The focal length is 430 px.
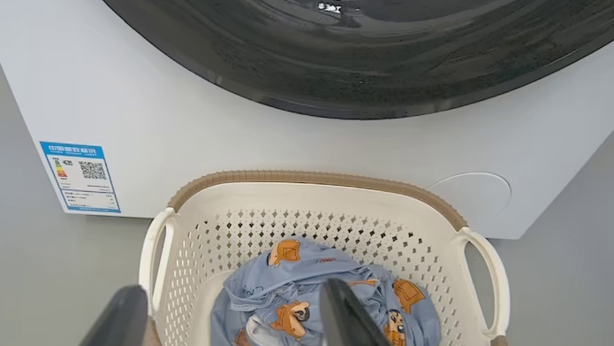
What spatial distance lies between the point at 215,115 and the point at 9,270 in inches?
11.93

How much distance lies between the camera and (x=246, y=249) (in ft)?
1.543

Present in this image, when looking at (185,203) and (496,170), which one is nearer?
(185,203)

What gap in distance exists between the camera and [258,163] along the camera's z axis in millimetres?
439

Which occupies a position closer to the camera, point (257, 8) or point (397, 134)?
point (257, 8)

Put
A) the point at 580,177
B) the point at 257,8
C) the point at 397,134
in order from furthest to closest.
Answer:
1. the point at 580,177
2. the point at 397,134
3. the point at 257,8

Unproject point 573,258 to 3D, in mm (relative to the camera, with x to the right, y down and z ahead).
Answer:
(327, 108, 572)

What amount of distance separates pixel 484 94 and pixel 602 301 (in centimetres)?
34.9

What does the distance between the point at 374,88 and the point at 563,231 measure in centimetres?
40.2

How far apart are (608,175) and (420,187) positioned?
0.379 meters

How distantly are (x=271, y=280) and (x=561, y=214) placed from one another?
1.414 ft

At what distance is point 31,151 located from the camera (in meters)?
0.560

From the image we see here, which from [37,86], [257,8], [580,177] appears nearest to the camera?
[257,8]

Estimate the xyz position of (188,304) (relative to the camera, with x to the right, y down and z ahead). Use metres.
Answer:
(-0.115, 0.129, 0.406)

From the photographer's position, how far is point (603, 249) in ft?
1.936

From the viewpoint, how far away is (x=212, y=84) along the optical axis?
369 mm

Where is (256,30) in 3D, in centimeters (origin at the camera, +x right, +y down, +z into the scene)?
(-3.6, -10.0, 31.7)

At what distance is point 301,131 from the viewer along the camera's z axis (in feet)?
1.357

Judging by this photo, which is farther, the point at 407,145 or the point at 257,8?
the point at 407,145

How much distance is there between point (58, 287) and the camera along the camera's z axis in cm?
44.0

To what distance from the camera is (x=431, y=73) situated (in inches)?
13.42

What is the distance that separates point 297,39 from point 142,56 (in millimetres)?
125

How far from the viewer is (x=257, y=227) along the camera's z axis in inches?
18.02
